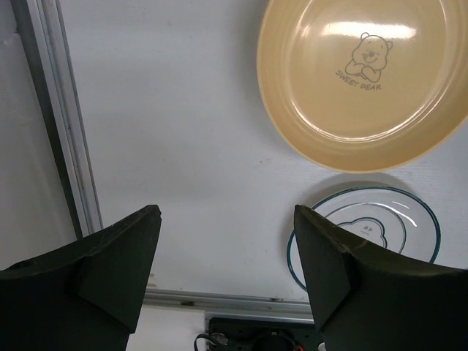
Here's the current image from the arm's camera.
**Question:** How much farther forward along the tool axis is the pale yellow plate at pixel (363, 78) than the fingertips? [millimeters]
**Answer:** For the fingertips to be even with the pale yellow plate at pixel (363, 78), the arm must advance 153 mm.

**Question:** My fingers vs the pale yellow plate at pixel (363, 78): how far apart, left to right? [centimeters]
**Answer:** The horizontal offset in the image from the tool tip to the pale yellow plate at pixel (363, 78) is 12.2 cm to the right.

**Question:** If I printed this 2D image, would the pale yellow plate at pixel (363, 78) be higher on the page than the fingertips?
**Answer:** Yes.

